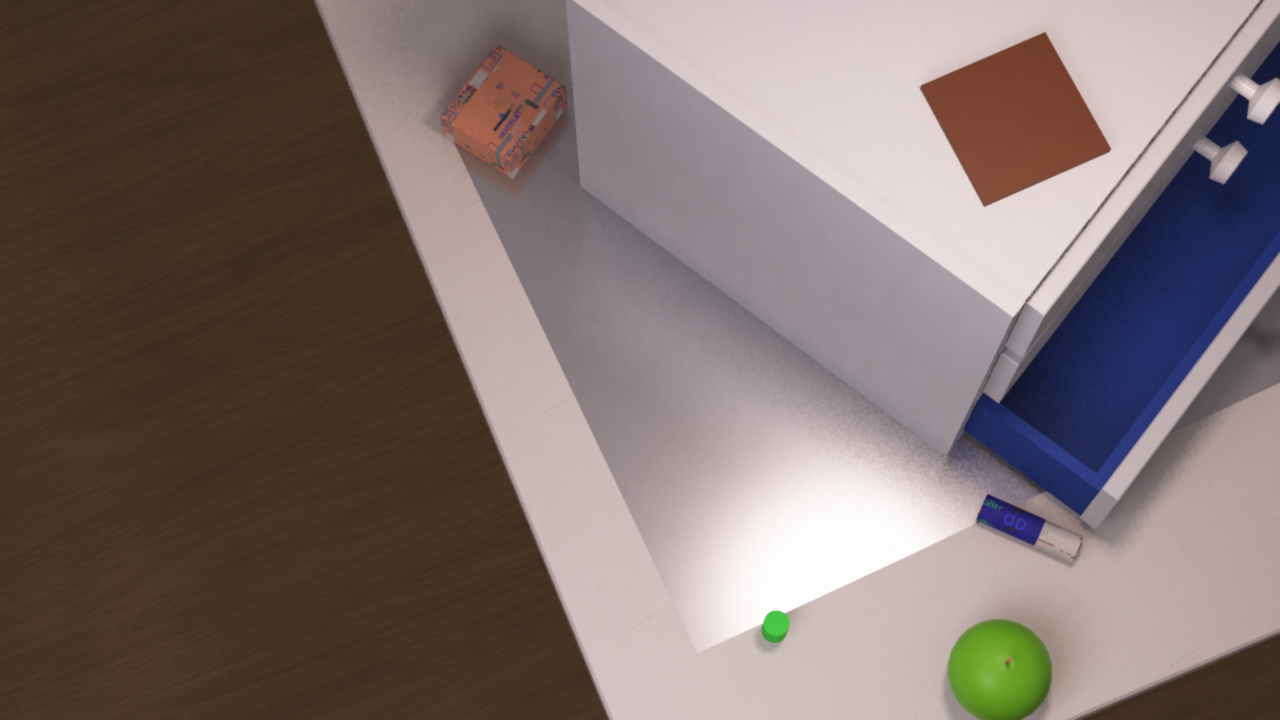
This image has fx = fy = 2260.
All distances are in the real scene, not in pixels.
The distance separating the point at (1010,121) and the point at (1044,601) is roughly 0.4 meters.
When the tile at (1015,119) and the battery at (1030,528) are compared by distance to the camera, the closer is the tile.
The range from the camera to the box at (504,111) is 1.5 meters.
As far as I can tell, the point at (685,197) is 1.4 meters from the camera.
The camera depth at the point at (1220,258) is 1.5 meters.
